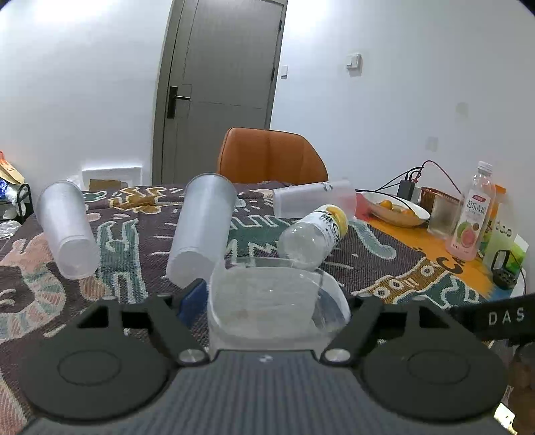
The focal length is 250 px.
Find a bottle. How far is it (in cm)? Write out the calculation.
Location: (314, 234)
Opposite edges: (297, 220), (331, 251)
Size in the image = √((331 - 297)² + (251 - 220)²) = 46 px
Actual size ≈ 5.9 cm
Distance from the camera = focal length · actual size / size in the image = 250 · 5.9 / 46 = 32.1 cm
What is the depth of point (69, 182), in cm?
28.5
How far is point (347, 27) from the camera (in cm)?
101.7
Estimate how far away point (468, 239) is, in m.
0.408
